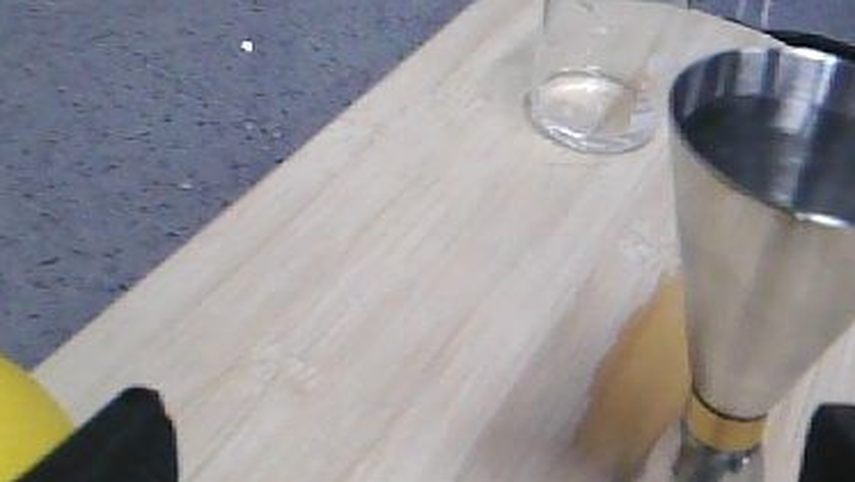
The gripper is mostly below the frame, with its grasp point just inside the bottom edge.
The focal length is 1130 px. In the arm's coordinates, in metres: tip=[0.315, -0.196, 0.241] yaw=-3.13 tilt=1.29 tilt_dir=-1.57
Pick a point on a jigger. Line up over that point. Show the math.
Jigger: pixel (819, 170)
Going straight down, the gripper lands: below the picture
Error right in the picture: about 0.057 m
Error up in the picture: about 0.078 m
Picture right, in the arm's axes = (cos(yaw), sin(yaw)) = (cos(-3.13), sin(-3.13)) = (-1.000, -0.012)
Picture up, in the arm's axes = (-sin(yaw), cos(yaw)) = (0.012, -1.000)
Move = error right * picture right + error up * picture up = 0.057 * (-1.000, -0.012) + 0.078 * (0.012, -1.000) = (-0.056, -0.079) m
Goal = tip + move = (0.315, -0.196) + (-0.056, -0.079) = (0.259, -0.275) m
Length of the move = sqrt((-0.056)^2 + (-0.079)^2) = 0.097 m
Lined up before moving (within 0.02 m)? 0.097 >= 0.02, so no
